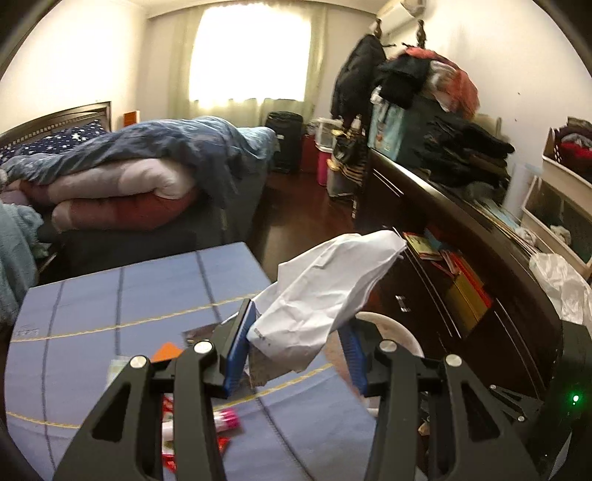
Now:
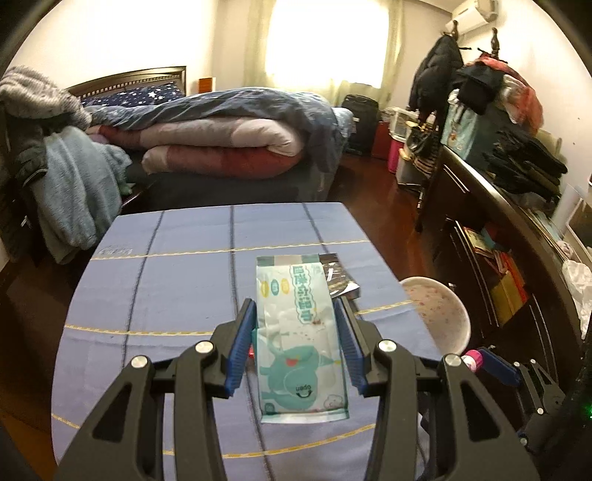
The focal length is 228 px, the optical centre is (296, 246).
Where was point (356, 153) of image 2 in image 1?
[283, 172]
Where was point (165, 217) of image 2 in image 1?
[64, 289]
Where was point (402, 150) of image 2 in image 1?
[329, 161]
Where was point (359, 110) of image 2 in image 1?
[283, 127]
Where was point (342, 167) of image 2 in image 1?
[269, 188]
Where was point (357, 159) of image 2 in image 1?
[286, 178]
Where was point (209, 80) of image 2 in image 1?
[134, 114]
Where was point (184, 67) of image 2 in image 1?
[108, 103]
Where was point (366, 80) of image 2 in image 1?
[288, 95]
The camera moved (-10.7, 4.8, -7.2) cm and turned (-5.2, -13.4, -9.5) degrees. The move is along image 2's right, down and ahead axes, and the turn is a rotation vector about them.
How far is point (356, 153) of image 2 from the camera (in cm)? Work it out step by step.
Match in image 1: (283, 172)
Lens distortion: too large to triangulate
Estimated depth ≈ 260.6 cm
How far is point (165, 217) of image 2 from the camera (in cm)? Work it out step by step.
Match in image 1: (64, 289)
Lens distortion: too large to triangulate
Estimated depth ≈ 44.1 cm
